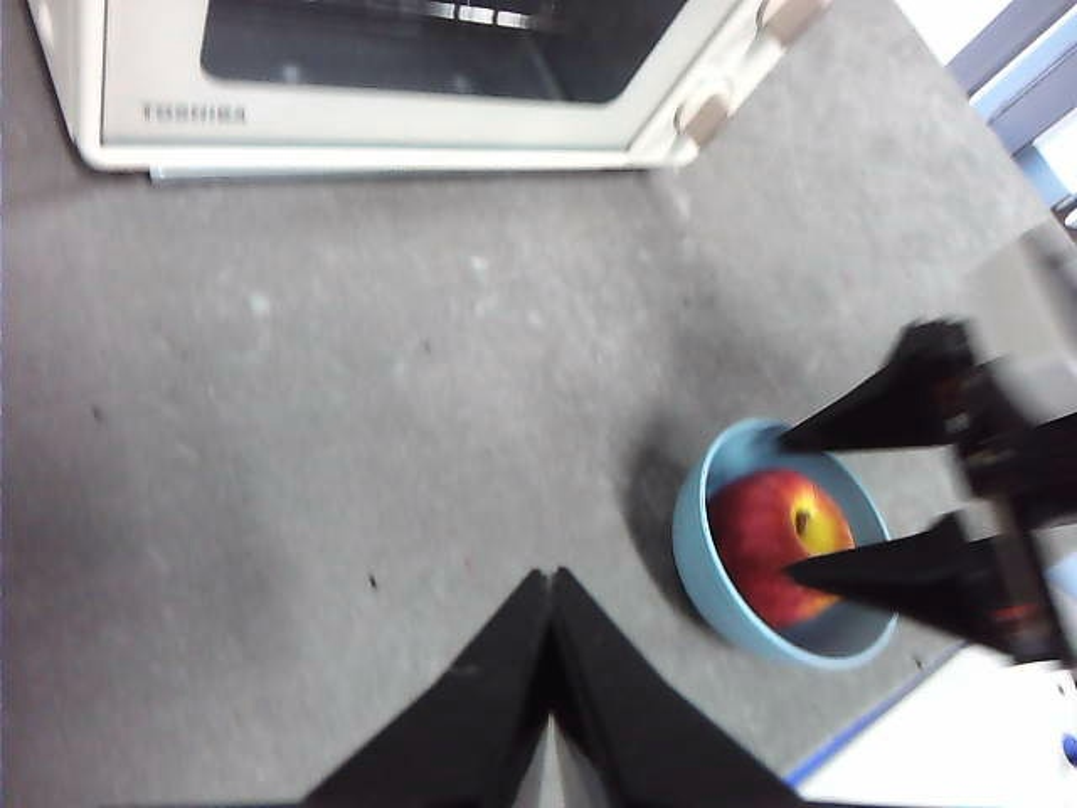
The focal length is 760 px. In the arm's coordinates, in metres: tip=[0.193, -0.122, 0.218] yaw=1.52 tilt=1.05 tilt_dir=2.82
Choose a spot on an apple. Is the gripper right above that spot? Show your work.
Apple: pixel (771, 520)
Where the gripper would land: (312, 800)
Error right in the image ~ 0.179 m
Error up in the image ~ 0.120 m
Image right, in the arm's axes = (cos(yaw), sin(yaw)) = (cos(1.52), sin(1.52)) = (0.051, 0.999)
Image up, in the arm's axes = (-sin(yaw), cos(yaw)) = (-0.999, 0.051)
Move = error right * image right + error up * image up = 0.179 * (0.051, 0.999) + 0.120 * (-0.999, 0.051) = (-0.111, 0.185) m
New position = tip + move = (0.193, -0.122) + (-0.111, 0.185) = (0.082, 0.063) m
Distance to move = sqrt((-0.111)**2 + 0.185**2) = 0.216 m
Lined up (within 0.02 m)? 0.216 >= 0.02, so no
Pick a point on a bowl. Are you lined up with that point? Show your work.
Bowl: pixel (847, 635)
Where the gripper would land: (312, 800)
Error right in the image ~ 0.226 m
Error up in the image ~ 0.079 m
Image right, in the arm's axes = (cos(yaw), sin(yaw)) = (cos(1.52), sin(1.52)) = (0.051, 0.999)
Image up, in the arm's axes = (-sin(yaw), cos(yaw)) = (-0.999, 0.051)
Move = error right * image right + error up * image up = 0.226 * (0.051, 0.999) + 0.079 * (-0.999, 0.051) = (-0.067, 0.230) m
New position = tip + move = (0.193, -0.122) + (-0.067, 0.230) = (0.126, 0.108) m
Distance to move = sqrt((-0.067)**2 + 0.230**2) = 0.240 m
Lined up (within 0.02 m)? 0.240 >= 0.02, so no
